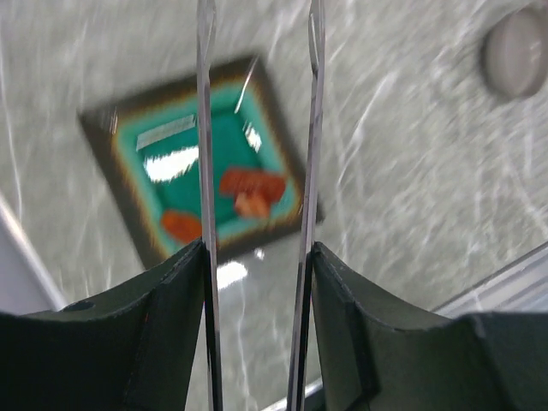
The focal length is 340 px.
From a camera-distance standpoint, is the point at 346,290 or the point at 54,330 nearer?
the point at 54,330

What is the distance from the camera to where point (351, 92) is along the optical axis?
413mm

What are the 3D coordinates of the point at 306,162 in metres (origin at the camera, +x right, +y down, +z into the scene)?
(0.041, -0.055, 0.406)

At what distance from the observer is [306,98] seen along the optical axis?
40.3 cm

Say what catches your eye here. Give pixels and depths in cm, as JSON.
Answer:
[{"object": "teal square tray", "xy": [128, 145], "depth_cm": 35.5}, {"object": "grey lid", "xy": [514, 51], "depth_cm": 44.1}]

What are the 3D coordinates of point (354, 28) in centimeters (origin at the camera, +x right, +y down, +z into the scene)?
(9.9, -21.9, 40.7)

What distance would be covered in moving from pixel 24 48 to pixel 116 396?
410 millimetres

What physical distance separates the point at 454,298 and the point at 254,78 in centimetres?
39.5

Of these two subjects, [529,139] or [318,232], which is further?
[529,139]

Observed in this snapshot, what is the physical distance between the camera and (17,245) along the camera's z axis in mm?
361

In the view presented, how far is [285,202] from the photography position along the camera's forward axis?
1.281ft

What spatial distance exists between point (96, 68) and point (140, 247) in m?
0.20

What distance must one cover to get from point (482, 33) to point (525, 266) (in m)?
0.33

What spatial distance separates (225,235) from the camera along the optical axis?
0.38 m

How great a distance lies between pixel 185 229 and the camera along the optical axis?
372 millimetres

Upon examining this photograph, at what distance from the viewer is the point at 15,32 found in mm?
341

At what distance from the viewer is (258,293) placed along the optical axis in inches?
16.18

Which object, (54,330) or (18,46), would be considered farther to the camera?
(18,46)
